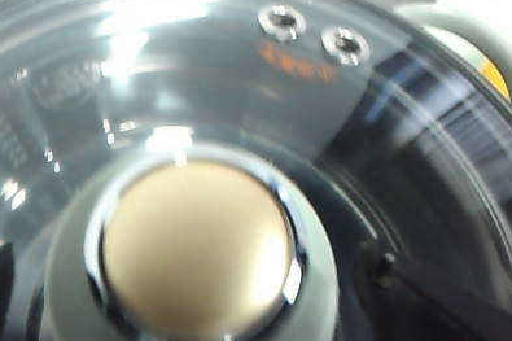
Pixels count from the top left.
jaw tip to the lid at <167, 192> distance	1.7 cm
